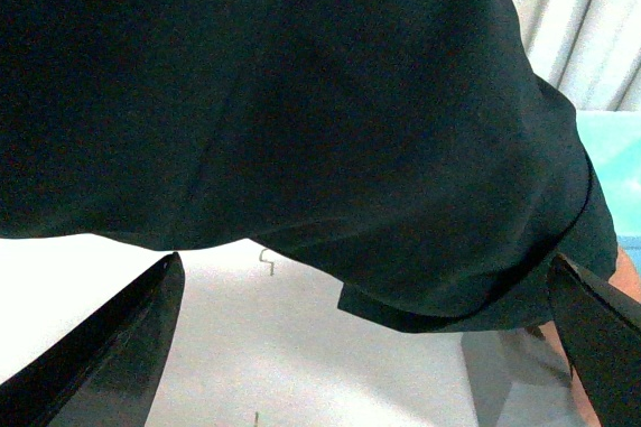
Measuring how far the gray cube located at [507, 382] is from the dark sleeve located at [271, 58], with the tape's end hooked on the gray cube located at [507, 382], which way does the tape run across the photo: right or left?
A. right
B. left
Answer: B
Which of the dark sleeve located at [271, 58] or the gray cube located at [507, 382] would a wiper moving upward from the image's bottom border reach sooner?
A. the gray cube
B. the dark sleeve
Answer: A
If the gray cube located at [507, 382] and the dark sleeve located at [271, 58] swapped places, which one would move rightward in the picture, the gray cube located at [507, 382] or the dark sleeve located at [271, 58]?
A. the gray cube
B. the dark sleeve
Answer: B
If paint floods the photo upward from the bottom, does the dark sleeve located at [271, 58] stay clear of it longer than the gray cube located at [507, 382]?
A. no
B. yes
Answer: B
